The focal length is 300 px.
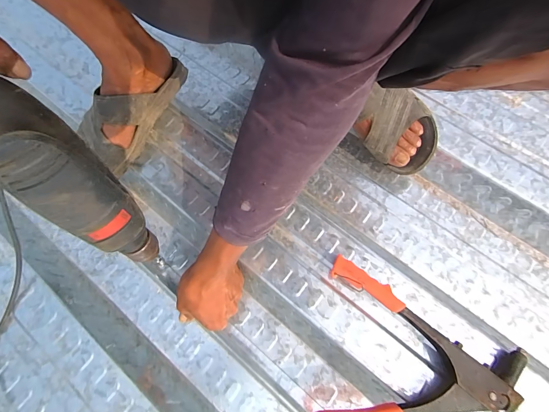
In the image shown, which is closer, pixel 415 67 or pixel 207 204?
pixel 415 67

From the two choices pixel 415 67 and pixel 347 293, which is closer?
pixel 415 67

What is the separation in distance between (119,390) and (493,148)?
0.627m

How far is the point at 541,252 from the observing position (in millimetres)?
446

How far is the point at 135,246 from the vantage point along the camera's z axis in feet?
1.188

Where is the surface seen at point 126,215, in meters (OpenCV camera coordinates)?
(-0.151, 0.010, 0.304)

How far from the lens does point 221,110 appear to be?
0.562 metres

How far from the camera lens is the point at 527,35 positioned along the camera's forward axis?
0.133m

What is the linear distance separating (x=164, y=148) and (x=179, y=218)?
12.5 cm

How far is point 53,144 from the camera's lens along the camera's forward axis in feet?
0.689

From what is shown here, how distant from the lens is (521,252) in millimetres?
452

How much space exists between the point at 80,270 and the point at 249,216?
1.164 feet

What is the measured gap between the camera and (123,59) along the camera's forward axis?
0.403 meters

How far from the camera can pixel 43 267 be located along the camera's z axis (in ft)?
1.444

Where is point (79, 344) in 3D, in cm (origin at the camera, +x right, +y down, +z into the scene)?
(-25.4, 18.0, 39.0)

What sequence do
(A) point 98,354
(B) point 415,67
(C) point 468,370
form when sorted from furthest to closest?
1. (A) point 98,354
2. (C) point 468,370
3. (B) point 415,67

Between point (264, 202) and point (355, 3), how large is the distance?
6.40 inches

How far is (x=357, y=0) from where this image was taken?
6.01 inches

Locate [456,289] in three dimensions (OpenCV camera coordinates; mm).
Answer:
(272, 125, 437)

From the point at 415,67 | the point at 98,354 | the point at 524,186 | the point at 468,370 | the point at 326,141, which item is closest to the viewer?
the point at 415,67

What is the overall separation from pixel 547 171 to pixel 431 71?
0.409 m

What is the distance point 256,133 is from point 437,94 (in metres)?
0.403

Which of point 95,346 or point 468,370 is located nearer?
point 468,370
